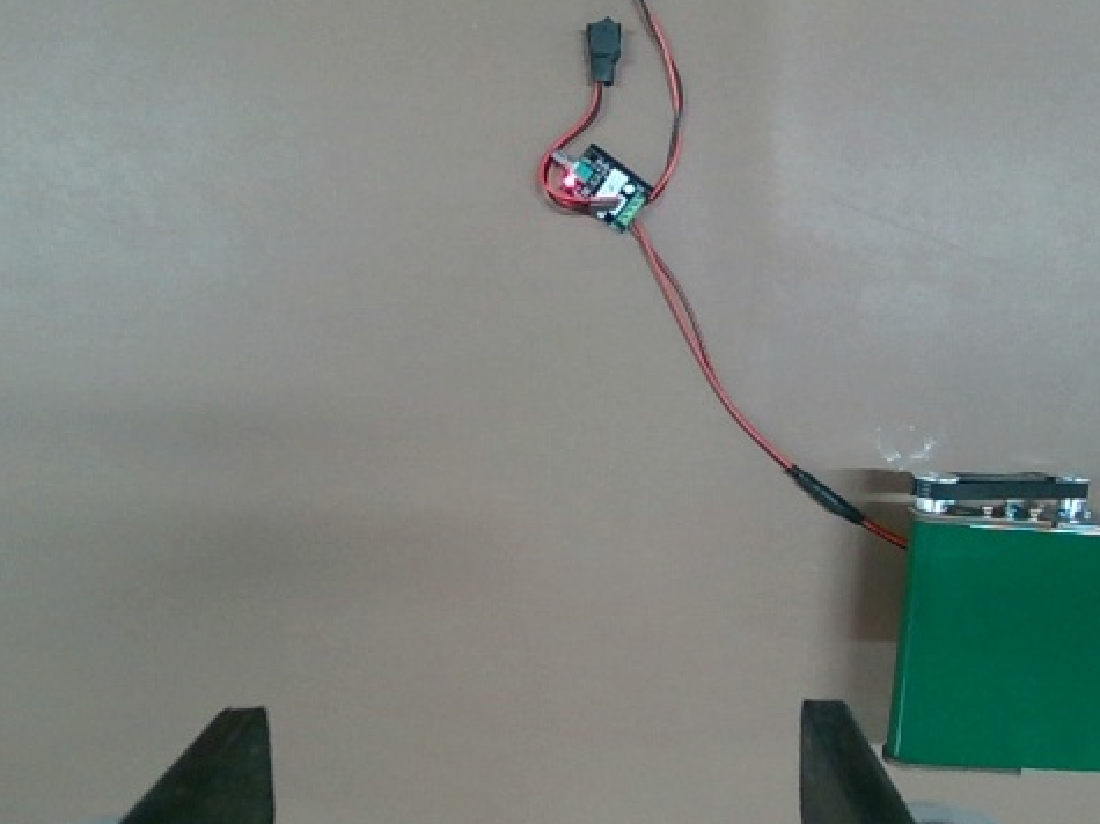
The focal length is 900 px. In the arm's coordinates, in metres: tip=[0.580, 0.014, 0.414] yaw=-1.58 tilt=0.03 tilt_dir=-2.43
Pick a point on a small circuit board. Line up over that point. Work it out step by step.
Small circuit board: at (610, 188)
Where the gripper would land: (571, 410)
Error right in the picture ≈ 0.028 m
Error up in the picture ≈ 0.141 m
Picture right, in the arm's axes = (cos(yaw), sin(yaw)) = (cos(-1.58), sin(-1.58)) = (-0.009, -1.000)
Picture up, in the arm's axes = (-sin(yaw), cos(yaw)) = (1.000, -0.009)
Move = error right × picture right + error up × picture up = 0.028 × (-0.009, -1.000) + 0.141 × (1.000, -0.009) = (0.141, -0.029) m
Target = tip + move = (0.580, 0.014) + (0.141, -0.029) = (0.721, -0.015) m
Distance to move = √(0.141² + (-0.029)²) = 0.144 m
Lined up to begin with (within 0.02 m)? 0.144 ≥ 0.02, so no
